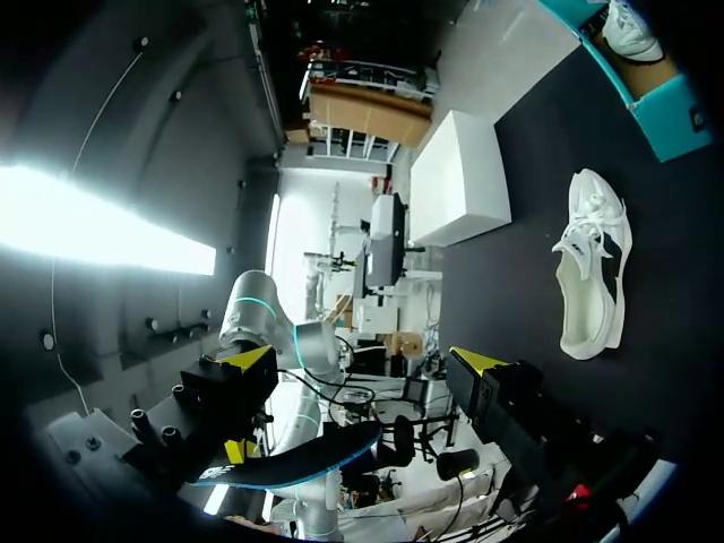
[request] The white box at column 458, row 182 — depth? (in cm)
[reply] 49.5 centimetres
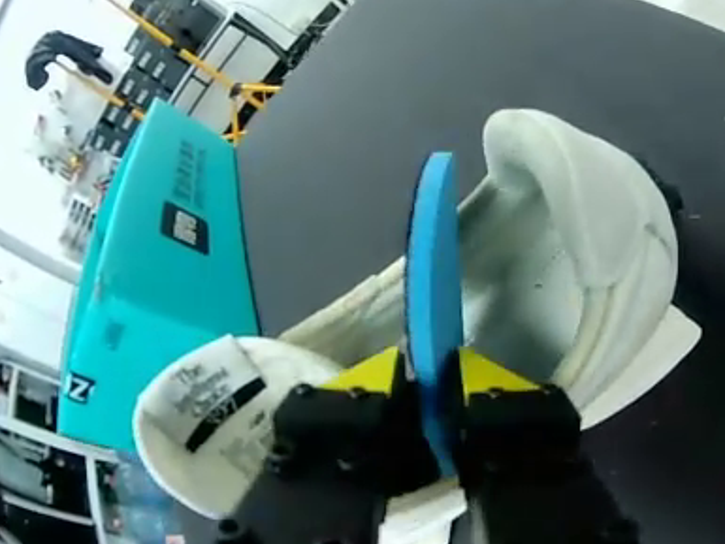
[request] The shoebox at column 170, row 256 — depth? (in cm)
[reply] 33.5 centimetres
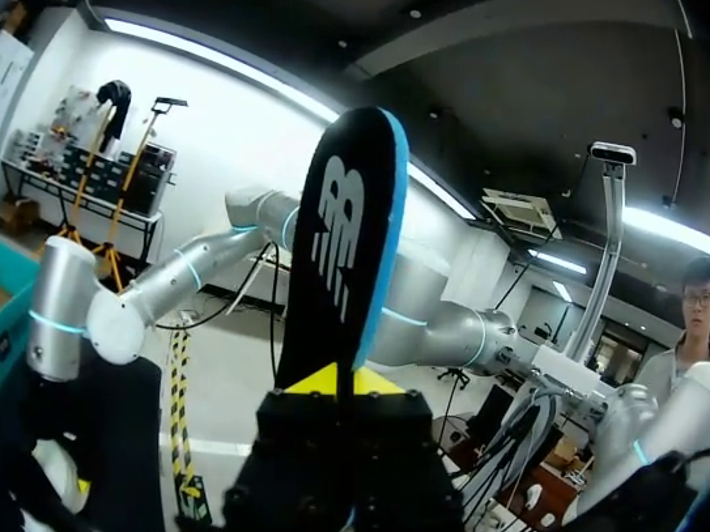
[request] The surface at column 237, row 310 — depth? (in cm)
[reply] 299.8 centimetres
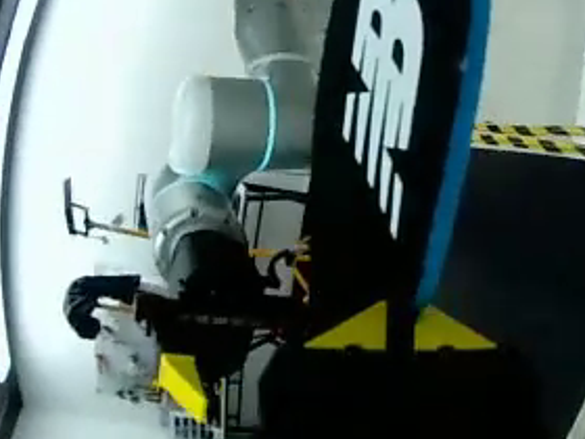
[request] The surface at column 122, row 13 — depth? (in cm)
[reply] 277.5 centimetres
